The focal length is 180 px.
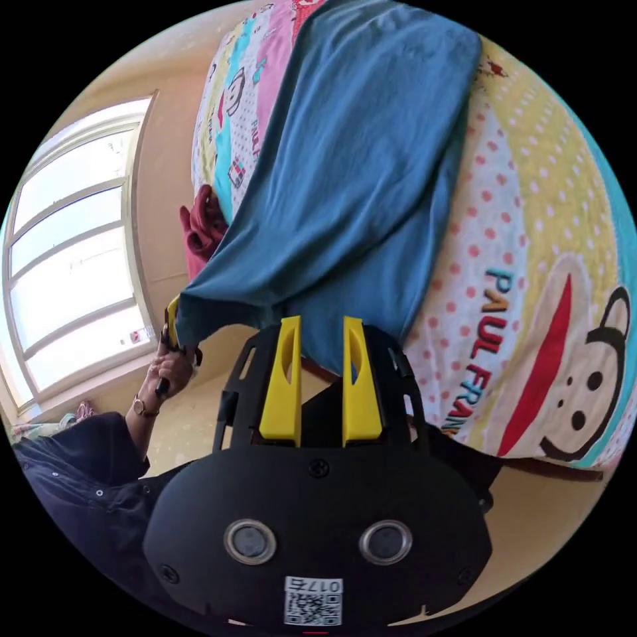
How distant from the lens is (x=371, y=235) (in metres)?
0.136

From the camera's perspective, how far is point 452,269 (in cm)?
11.5

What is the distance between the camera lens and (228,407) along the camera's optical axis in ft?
0.222

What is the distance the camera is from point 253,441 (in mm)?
56

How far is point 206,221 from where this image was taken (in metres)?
0.335

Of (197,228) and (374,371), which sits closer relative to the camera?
(374,371)

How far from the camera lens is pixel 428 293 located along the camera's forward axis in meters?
0.133

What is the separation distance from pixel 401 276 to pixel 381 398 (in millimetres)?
103

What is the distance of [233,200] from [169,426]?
1220 millimetres

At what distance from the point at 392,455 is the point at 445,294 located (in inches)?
5.00

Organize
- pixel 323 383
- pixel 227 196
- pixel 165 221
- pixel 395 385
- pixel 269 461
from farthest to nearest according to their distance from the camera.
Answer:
pixel 323 383
pixel 165 221
pixel 227 196
pixel 395 385
pixel 269 461

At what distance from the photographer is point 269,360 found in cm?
8.6

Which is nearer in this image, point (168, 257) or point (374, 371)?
point (374, 371)

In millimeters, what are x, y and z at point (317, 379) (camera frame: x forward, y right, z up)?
(1320, -7, -396)

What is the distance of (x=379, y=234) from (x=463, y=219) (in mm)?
68

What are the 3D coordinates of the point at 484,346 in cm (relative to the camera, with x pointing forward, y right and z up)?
(11.0, 13.0, -1.6)

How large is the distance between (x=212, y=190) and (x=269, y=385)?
0.545 m

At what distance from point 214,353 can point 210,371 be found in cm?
15.6

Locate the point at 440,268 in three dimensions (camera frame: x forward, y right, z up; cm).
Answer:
(12.1, 9.5, 4.4)

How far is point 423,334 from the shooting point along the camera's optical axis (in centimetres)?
14.6

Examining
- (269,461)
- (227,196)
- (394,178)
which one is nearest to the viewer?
(269,461)

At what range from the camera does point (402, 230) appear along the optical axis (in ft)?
0.407

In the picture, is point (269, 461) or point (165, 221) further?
point (165, 221)
